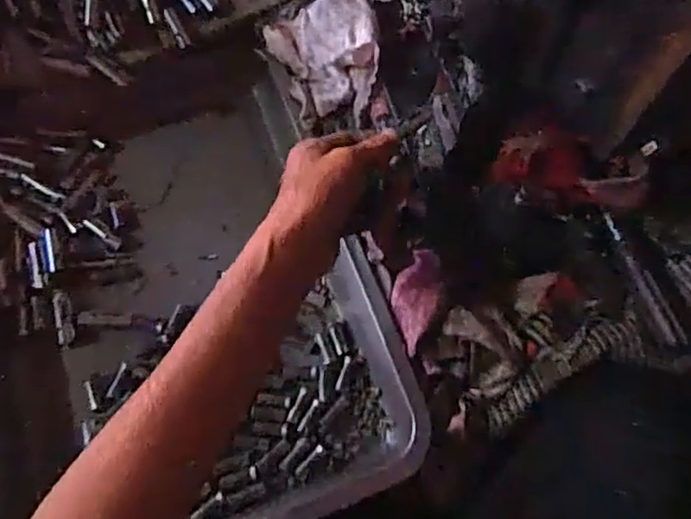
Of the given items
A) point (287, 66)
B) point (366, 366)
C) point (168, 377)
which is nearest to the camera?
point (168, 377)

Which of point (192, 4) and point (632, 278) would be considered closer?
point (632, 278)

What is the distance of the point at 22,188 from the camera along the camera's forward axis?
0.510 metres

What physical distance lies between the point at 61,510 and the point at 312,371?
0.215m

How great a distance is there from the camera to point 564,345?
45.0 cm

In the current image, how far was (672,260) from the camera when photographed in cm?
46.0

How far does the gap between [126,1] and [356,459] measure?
1.278 ft

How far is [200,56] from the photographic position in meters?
0.531

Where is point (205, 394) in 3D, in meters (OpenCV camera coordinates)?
(-0.069, 0.066, 0.335)

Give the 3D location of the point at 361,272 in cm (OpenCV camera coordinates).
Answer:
(1.3, 0.8, 47.8)

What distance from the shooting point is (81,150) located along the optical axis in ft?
1.728

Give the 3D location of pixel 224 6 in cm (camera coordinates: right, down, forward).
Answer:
(-10.1, -21.0, 51.8)

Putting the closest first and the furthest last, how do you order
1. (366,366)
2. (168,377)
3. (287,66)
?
(168,377) < (366,366) < (287,66)

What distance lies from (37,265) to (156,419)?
23.4 centimetres

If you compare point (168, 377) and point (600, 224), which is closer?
point (168, 377)

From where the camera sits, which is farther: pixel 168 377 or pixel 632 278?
pixel 632 278

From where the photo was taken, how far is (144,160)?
53.9cm

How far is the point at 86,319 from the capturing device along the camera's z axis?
1.608 ft

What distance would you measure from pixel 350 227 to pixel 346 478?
0.178 m

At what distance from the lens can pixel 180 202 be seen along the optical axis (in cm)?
53.7

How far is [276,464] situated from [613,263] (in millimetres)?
275

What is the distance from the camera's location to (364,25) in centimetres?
48.3

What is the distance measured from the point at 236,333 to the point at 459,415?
0.598 ft
